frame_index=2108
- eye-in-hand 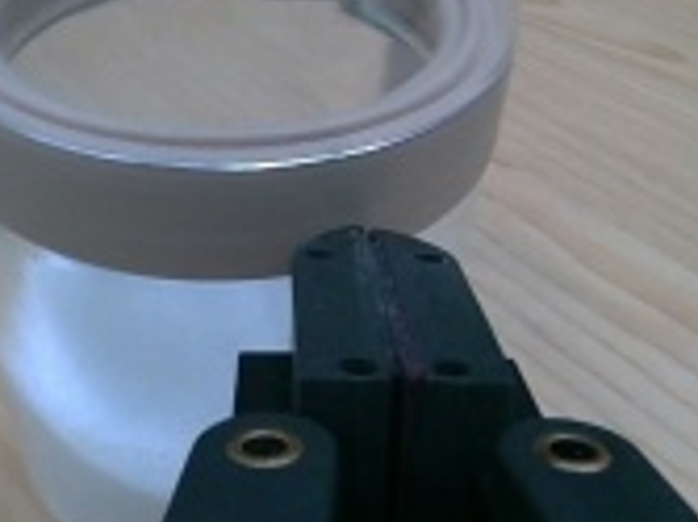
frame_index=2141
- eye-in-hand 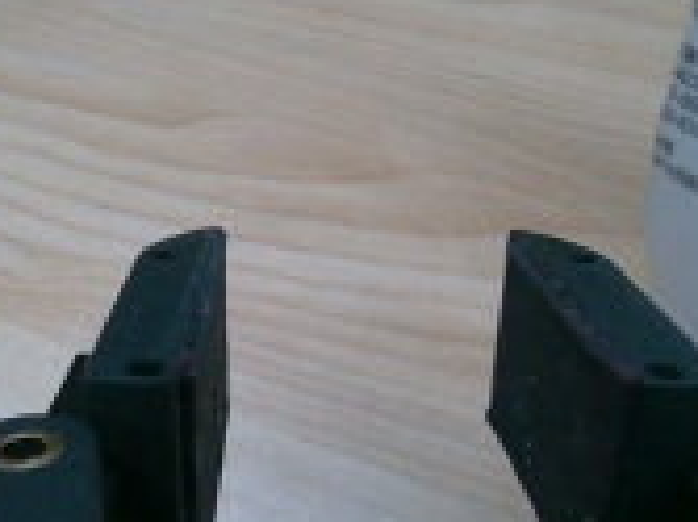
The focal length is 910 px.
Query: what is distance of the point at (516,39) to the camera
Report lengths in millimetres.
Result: 273 mm
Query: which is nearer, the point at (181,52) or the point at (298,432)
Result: the point at (298,432)
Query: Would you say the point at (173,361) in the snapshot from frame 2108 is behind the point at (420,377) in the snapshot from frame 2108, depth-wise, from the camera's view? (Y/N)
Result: Y
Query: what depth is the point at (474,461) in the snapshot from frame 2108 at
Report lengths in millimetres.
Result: 80 mm
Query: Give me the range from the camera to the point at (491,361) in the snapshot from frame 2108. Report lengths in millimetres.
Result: 83 mm
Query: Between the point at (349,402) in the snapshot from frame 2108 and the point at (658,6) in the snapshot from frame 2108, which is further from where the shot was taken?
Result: the point at (658,6) in the snapshot from frame 2108
